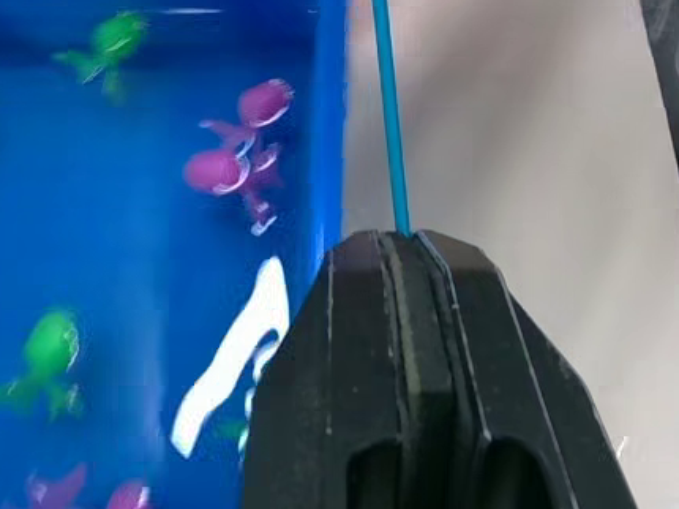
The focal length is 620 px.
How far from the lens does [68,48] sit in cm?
26.3

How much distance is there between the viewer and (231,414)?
0.693 feet

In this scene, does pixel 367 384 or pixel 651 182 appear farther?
pixel 651 182

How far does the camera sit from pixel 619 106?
0.893 ft

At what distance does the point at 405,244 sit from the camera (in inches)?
3.12

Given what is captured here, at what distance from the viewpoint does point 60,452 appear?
8.18 inches

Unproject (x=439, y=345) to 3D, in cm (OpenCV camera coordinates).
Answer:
(1.0, 0.9, 6.3)

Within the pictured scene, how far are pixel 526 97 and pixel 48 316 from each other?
21.5cm

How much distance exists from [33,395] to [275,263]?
95 mm

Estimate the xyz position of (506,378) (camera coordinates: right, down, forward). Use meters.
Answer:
(0.016, 0.012, 0.061)

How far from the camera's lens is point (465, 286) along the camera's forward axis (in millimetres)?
69

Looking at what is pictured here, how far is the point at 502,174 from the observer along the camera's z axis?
0.26m

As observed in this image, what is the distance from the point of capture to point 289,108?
0.824ft

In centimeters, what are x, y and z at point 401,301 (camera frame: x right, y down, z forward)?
(0.7, 0.5, 6.8)

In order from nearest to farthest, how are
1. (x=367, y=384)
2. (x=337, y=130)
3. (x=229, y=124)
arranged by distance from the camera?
(x=367, y=384) → (x=337, y=130) → (x=229, y=124)

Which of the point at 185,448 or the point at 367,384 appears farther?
the point at 185,448

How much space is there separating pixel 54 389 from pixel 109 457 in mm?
32

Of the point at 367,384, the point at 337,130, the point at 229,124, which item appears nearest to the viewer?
the point at 367,384

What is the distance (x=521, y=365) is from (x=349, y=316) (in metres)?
0.02

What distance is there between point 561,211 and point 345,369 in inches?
8.44

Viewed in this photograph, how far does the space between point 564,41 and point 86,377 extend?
24.9 centimetres

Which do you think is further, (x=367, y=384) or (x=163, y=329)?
(x=163, y=329)

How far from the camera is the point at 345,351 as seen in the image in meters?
0.06
